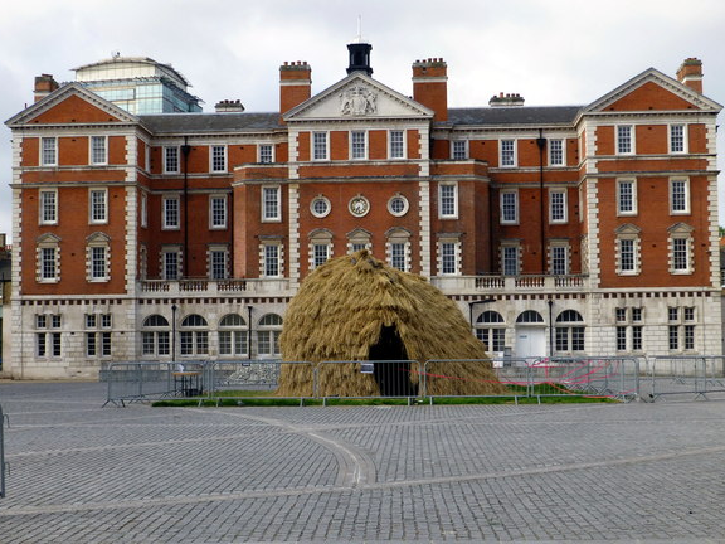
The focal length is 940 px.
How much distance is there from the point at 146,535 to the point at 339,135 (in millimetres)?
43451

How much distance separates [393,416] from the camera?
2400 centimetres

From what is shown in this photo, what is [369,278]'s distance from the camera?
29.7m

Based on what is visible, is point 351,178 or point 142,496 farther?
point 351,178

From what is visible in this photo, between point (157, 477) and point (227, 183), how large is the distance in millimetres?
43677

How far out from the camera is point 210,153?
56.9 meters

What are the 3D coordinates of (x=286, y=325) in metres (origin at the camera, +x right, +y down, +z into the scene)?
(-2.51, 1.76, 30.89)

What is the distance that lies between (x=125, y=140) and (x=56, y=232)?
6.52 m

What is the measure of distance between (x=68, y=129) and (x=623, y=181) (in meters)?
31.3

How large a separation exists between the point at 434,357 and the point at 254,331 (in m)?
24.2

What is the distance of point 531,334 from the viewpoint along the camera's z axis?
51.1m

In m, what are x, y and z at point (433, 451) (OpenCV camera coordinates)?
(1.28, 3.24, 16.90)

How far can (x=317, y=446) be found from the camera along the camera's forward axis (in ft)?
58.5

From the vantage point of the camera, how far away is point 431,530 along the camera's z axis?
10468 millimetres

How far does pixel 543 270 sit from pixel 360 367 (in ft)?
95.5

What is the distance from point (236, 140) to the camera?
5695 cm

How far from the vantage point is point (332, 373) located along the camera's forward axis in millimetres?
28470

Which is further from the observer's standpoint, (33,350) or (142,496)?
(33,350)

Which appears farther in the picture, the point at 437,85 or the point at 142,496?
the point at 437,85

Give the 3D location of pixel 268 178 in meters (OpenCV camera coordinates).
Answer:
(-5.30, -5.30, 52.98)

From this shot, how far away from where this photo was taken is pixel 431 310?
1201 inches
